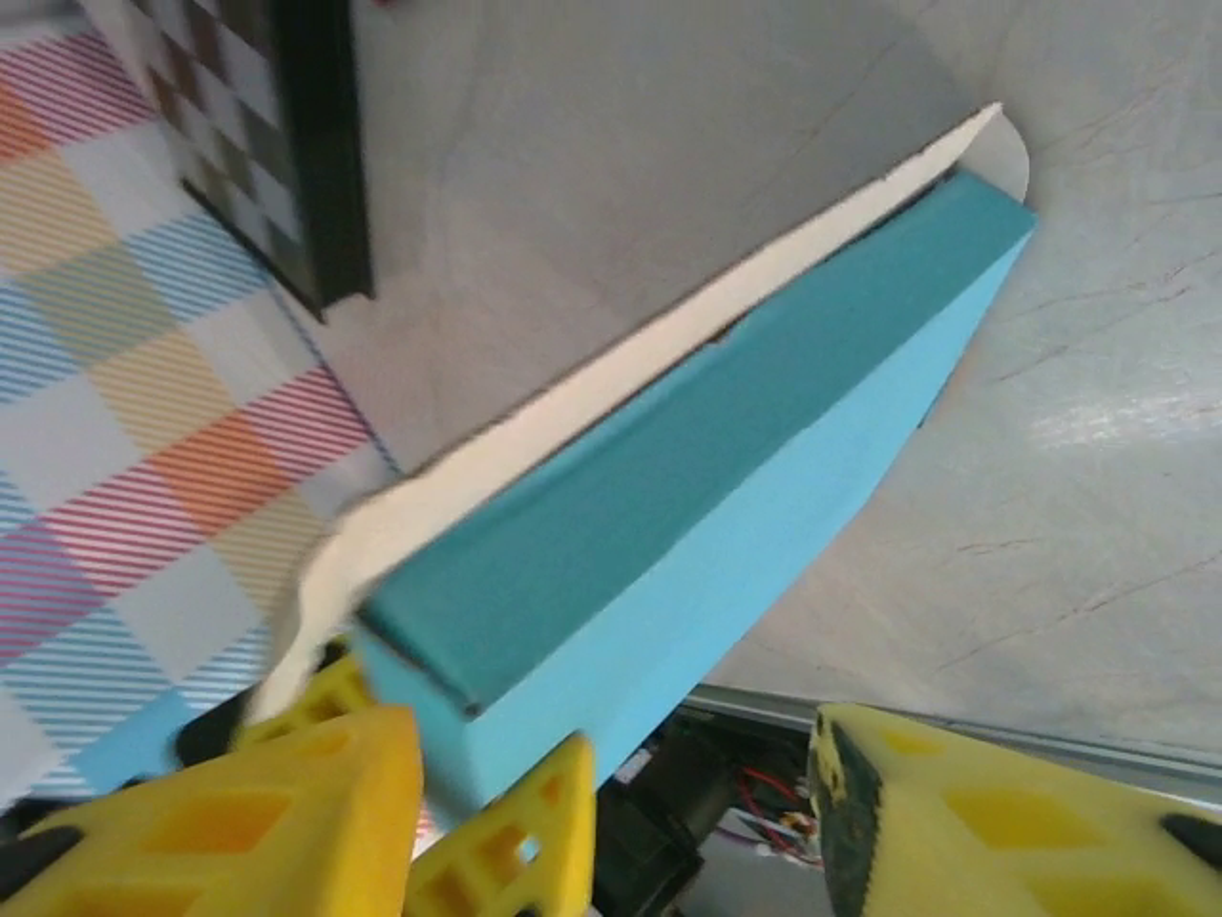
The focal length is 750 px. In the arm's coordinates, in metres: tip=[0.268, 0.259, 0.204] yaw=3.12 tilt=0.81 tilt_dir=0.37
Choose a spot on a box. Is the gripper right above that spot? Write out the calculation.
Box: pixel (764, 442)
Spot straight below the gripper: (1121, 227)
Offset right in the image ≈ -0.024 m
Offset up in the image ≈ -0.009 m
Image right, in the arm's axes = (cos(yaw), sin(yaw)) = (cos(3.12), sin(3.12)) = (-1.000, 0.022)
Image up, in the arm's axes = (-sin(yaw), cos(yaw)) = (-0.022, -1.000)
Move = offset right × image right + offset up × image up = -0.024 × (-1.000, 0.022) + (-0.009) × (-0.022, -1.000) = (0.024, 0.008) m
Target = tip + move = (0.268, 0.259) + (0.024, 0.008) = (0.292, 0.267) m
Length of the move = √(0.024² + 0.008²) = 0.025 m
Lined up (within 0.02 m)? 0.025 ≥ 0.02, so no
